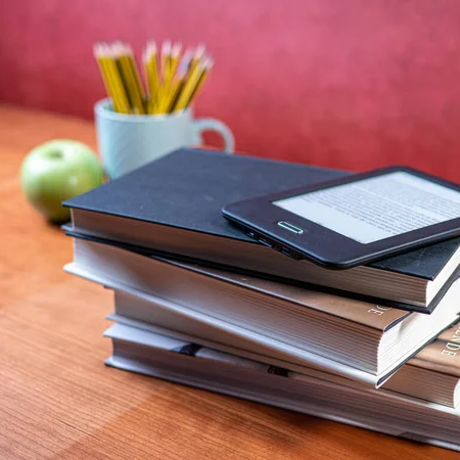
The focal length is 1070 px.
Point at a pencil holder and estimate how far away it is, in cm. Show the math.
Position in the image: (148, 136)
Edge pixels: (97, 140), (230, 130)
Apparent size = sqrt((230 - 97)**2 + (140 - 130)**2) = 133 px
Physical size ~ 11.2 cm
Distance = focal length * physical size / apparent size = 1070 * 11.2 / 133 = 90.1 cm
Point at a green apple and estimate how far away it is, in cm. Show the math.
Position in the image: (58, 176)
Edge pixels: (31, 202), (89, 147)
Apparent size = sqrt((89 - 31)**2 + (202 - 147)**2) = 80 px
Physical size ~ 6.3 cm
Distance = focal length * physical size / apparent size = 1070 * 6.3 / 80 = 84.3 cm
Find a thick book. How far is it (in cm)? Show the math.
Position in the image: (283, 309)
Edge pixels: (65, 269), (458, 318)
Apparent size = sqrt((458 - 65)**2 + (318 - 269)**2) = 396 px
Physical size ~ 22.3 cm
Distance = focal length * physical size / apparent size = 1070 * 22.3 / 396 = 60.3 cm
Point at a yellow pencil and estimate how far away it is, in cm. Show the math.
Position in the image: (128, 77)
Edge pixels: (117, 42), (139, 112)
Apparent size = sqrt((139 - 117)**2 + (112 - 42)**2) = 73 px
Physical size ~ 6.2 cm
Distance = focal length * physical size / apparent size = 1070 * 6.2 / 73 = 90.9 cm
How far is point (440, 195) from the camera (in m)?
0.653
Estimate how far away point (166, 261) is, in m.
0.623
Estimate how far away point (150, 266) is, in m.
0.640
